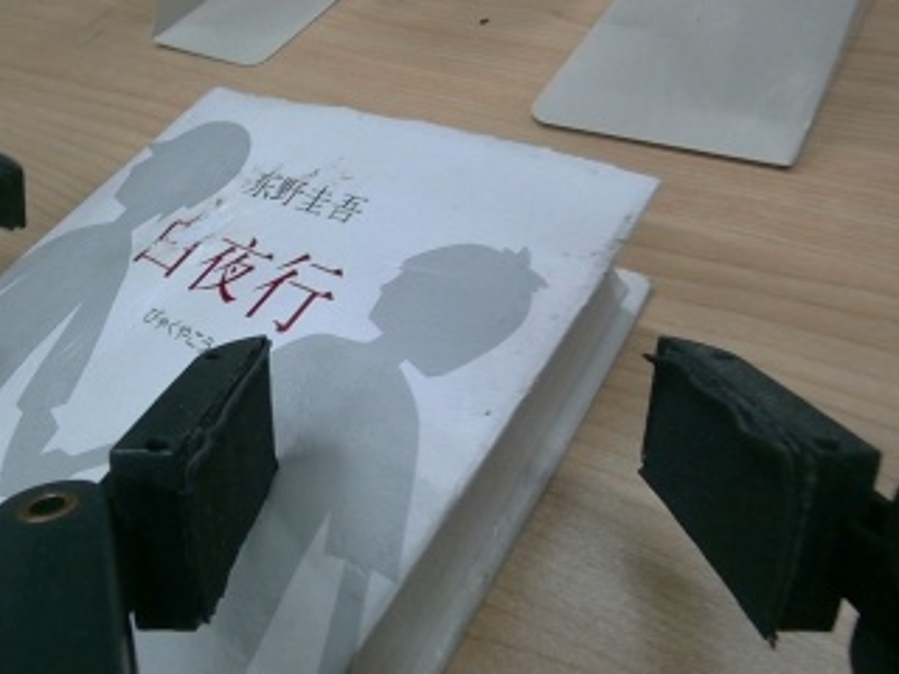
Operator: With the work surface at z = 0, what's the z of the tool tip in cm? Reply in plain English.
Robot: I'd estimate 3.9cm.
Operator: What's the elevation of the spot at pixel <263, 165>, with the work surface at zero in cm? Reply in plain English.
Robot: It's 4.2cm up.
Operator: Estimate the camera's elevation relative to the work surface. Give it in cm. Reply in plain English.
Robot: It's 13.3cm up.
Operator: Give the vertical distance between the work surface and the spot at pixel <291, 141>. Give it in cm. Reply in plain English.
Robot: Its height is 4.3cm.
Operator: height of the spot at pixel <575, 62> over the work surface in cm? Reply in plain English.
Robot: Its height is 0.0cm.
